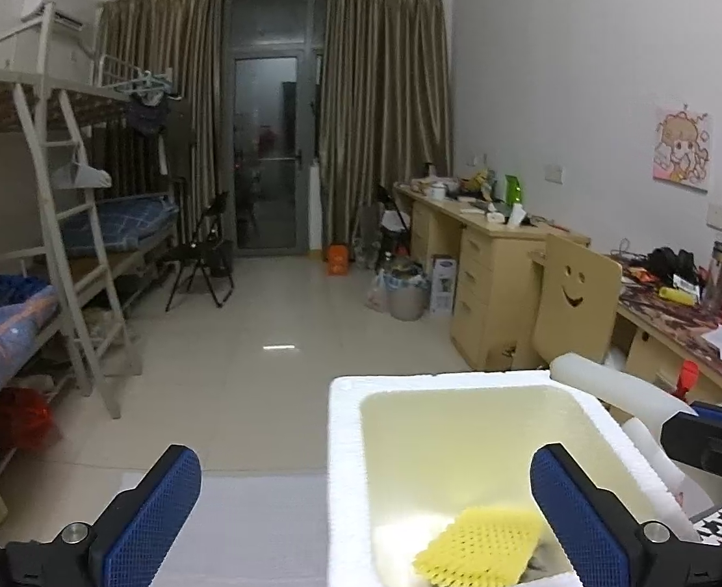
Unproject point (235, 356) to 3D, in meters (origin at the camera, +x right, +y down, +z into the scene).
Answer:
(-0.668, 0.328, 2.042)

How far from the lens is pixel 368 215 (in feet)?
10.580

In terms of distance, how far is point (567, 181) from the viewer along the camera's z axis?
6.248ft

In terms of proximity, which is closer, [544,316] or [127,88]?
[544,316]

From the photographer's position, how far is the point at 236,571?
257 mm

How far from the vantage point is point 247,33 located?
10.048ft

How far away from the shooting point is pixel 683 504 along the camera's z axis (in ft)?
0.953

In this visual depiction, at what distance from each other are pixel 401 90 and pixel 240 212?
6.188 ft

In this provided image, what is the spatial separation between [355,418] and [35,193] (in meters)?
3.240

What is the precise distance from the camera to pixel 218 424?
151.6 centimetres

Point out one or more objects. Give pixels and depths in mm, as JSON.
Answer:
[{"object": "white foam box", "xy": [341, 502], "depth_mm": 159}]

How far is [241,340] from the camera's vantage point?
2218 millimetres

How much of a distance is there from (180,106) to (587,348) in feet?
10.883

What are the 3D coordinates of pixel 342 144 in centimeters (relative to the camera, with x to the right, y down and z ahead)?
(-16.1, -132.2, 338.3)

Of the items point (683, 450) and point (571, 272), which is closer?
point (683, 450)

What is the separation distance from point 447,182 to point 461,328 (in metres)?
1.224

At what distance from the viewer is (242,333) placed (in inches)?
90.38
